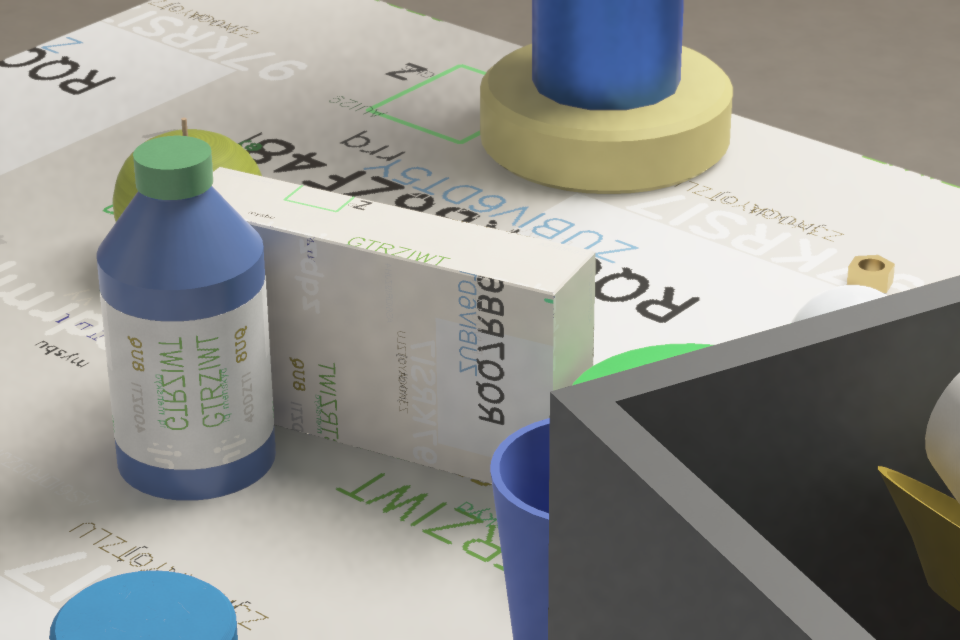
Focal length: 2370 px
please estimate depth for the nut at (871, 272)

43.0 inches from the camera.

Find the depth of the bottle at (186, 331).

Maybe 36.0 inches.

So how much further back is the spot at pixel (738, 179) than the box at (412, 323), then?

My estimate is 10.2 inches.

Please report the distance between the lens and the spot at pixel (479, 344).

Somewhere near 36.6 inches.

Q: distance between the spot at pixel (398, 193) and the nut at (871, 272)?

Best guess: 9.7 inches.

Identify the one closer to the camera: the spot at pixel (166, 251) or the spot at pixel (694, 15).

I'd say the spot at pixel (166, 251).

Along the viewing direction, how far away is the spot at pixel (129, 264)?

That's 35.8 inches.

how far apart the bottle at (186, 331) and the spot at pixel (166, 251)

Around 1.3 inches.

